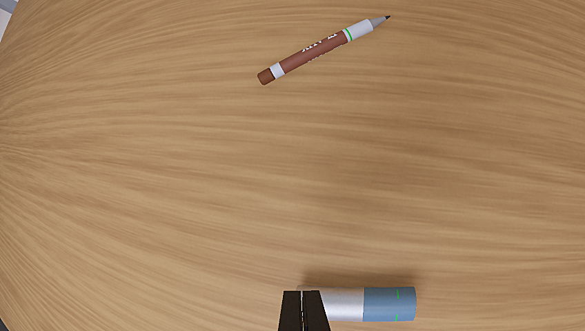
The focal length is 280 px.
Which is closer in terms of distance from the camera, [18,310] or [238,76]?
[238,76]

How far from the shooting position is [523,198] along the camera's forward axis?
0.14m

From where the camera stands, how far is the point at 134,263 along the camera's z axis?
0.669ft

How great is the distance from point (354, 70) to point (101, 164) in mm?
238

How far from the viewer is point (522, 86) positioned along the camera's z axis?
143 millimetres

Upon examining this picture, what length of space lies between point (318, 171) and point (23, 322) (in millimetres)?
567

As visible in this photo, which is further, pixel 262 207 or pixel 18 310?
pixel 18 310

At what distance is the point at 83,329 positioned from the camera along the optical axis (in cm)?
21.9

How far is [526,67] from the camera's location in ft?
0.47

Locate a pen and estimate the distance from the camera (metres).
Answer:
(319, 49), 0.174 metres

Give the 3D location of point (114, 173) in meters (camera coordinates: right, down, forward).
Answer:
(-0.162, 0.007, 0.220)

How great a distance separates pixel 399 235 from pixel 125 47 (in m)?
0.30

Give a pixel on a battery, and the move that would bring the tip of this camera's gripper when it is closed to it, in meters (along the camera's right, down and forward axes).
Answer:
(366, 303), offset (0.037, 0.013, 0.017)

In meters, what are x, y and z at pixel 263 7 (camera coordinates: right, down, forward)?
(-0.023, -0.127, 0.199)

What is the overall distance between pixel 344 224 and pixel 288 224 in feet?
0.12

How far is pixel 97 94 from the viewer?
24.1cm

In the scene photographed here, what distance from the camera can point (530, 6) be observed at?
0.467ft

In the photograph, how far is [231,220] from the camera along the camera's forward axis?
0.606 feet
